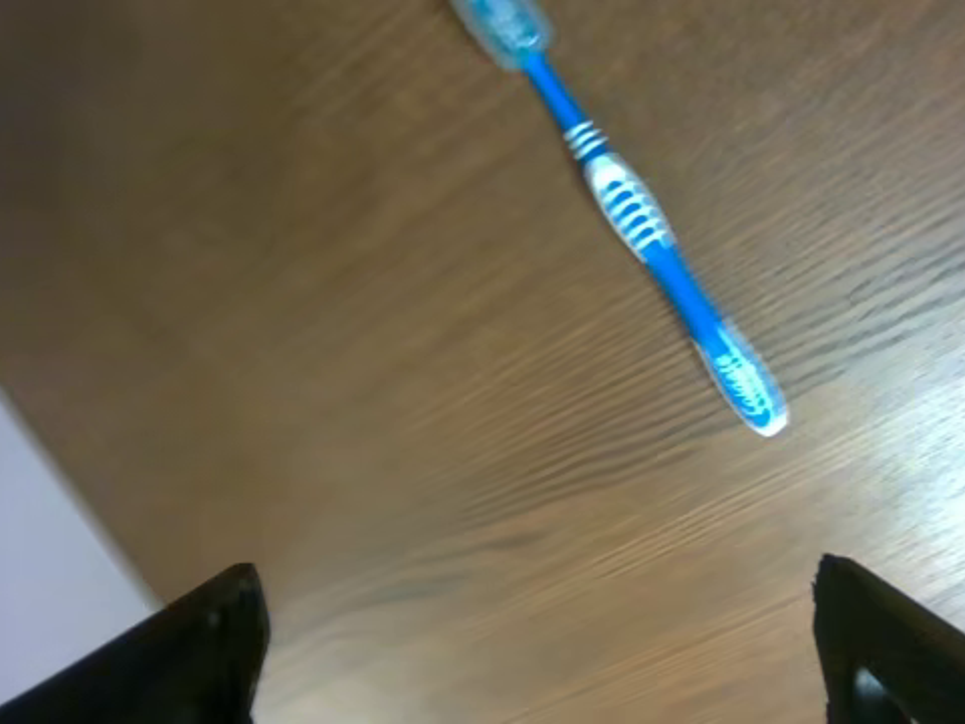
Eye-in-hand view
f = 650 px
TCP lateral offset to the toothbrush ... left by 5 millimetres
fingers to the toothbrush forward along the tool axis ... 169 millimetres
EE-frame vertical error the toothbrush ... up by 81 millimetres
